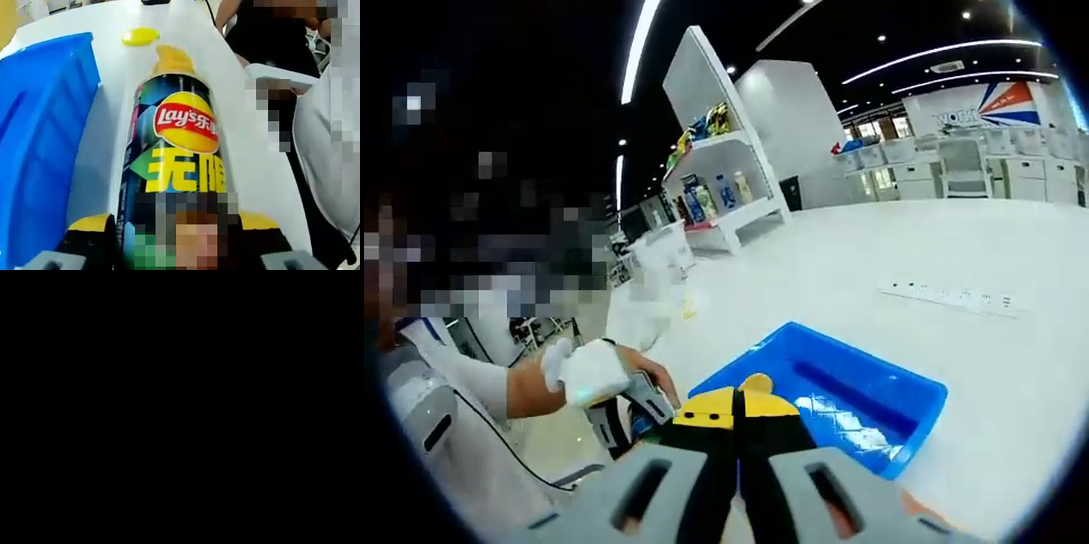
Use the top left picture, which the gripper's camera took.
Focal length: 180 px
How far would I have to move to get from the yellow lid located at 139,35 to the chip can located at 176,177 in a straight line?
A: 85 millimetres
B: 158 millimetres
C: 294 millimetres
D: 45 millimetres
C

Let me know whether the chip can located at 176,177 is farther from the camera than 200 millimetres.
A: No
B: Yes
A

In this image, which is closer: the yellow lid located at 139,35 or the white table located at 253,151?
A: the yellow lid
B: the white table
B

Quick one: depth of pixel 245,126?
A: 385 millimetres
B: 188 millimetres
B

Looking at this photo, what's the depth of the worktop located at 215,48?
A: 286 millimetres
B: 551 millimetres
A

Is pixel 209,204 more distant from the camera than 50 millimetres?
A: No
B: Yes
B

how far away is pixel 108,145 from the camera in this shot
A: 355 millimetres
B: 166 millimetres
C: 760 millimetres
B

